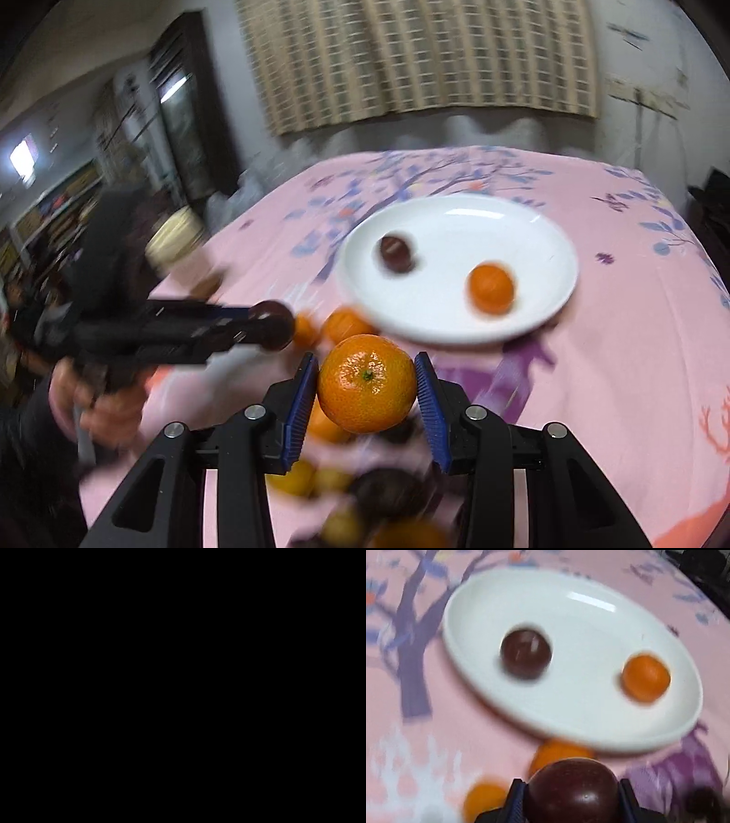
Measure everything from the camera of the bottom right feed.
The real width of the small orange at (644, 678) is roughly 4.4 centimetres.
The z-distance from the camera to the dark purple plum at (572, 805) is 10.0 centimetres.
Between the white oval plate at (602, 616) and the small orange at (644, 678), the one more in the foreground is the small orange.
